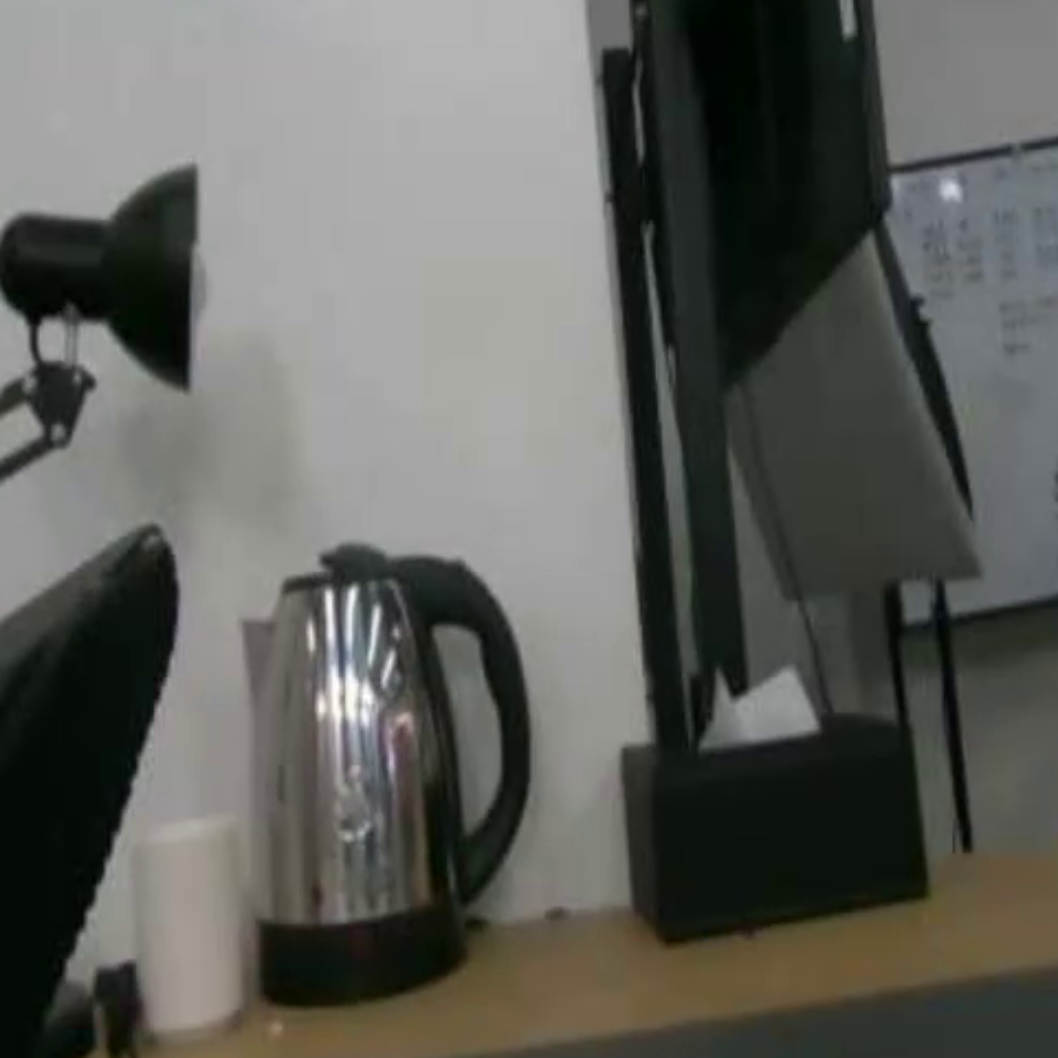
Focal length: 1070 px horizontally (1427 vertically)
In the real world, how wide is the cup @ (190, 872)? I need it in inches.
A grasp on the cup @ (190, 872) requires a jaw opening of about 2.8 inches.

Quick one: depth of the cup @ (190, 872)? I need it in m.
The camera sees the cup @ (190, 872) at a depth of 0.712 meters.

